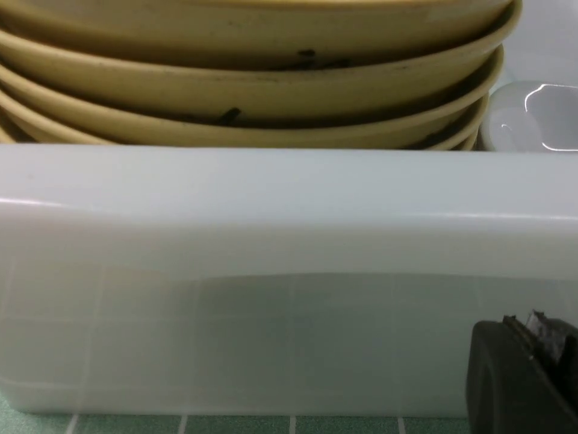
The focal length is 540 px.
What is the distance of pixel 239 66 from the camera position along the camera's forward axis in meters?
0.14

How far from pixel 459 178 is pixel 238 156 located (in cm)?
5.3

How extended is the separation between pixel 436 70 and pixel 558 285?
0.229 ft

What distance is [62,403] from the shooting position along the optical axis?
0.22 meters

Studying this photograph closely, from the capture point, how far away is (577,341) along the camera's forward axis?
100 mm

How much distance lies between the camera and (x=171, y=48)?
141 millimetres

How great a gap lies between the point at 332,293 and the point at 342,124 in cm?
4.9

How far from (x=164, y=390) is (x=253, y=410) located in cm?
3.9

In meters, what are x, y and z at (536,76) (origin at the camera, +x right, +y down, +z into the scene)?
(0.212, -0.120, 0.459)

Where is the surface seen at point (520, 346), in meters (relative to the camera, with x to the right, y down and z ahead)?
(0.043, 0.024, 0.099)

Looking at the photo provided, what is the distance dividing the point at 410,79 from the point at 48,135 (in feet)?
0.36

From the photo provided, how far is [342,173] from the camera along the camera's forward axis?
12.7 centimetres

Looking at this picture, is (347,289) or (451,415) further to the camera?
(451,415)

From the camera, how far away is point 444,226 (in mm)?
116

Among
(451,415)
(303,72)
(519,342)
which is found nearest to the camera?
(519,342)

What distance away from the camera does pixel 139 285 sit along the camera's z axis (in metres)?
0.15

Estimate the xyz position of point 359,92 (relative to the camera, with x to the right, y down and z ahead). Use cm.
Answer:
(2.0, -3.5, 15.1)

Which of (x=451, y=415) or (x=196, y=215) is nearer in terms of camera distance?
(x=196, y=215)

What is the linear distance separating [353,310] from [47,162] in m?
0.09

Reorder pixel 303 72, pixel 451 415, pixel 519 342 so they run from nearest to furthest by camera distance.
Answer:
1. pixel 519 342
2. pixel 303 72
3. pixel 451 415

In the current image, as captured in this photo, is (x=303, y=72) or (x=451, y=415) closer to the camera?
(x=303, y=72)

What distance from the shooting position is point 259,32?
13.5 cm

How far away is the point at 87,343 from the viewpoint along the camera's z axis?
0.585 feet
